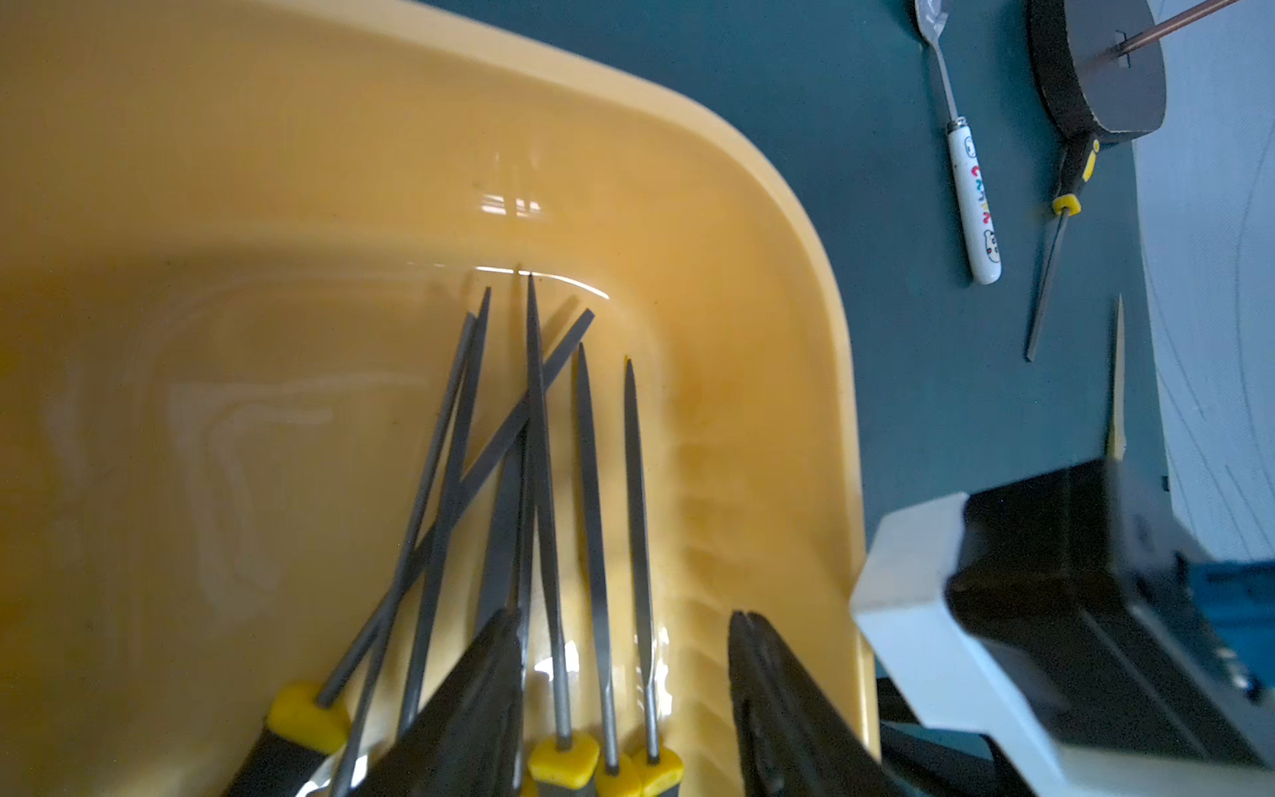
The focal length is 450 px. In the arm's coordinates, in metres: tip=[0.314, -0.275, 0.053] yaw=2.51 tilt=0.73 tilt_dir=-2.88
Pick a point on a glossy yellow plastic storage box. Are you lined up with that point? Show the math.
Glossy yellow plastic storage box: at (281, 178)
Where the gripper would land if it went straight down: (566, 584)
Error right in the picture ~ -0.067 m
Error up in the picture ~ 0.088 m
Picture right, in the arm's axes = (cos(yaw), sin(yaw)) = (cos(2.51), sin(2.51)) = (-0.807, 0.590)
Picture up, in the arm's axes = (-sin(yaw), cos(yaw)) = (-0.590, -0.807)
Move = error right * picture right + error up * picture up = -0.067 * (-0.807, 0.590) + 0.088 * (-0.590, -0.807) = (0.002, -0.111) m
Target = tip + move = (0.314, -0.275) + (0.002, -0.111) = (0.316, -0.386) m
Distance to move = sqrt(0.002**2 + (-0.111)**2) = 0.111 m
Lined up (within 0.02 m)? 0.111 >= 0.02, so no
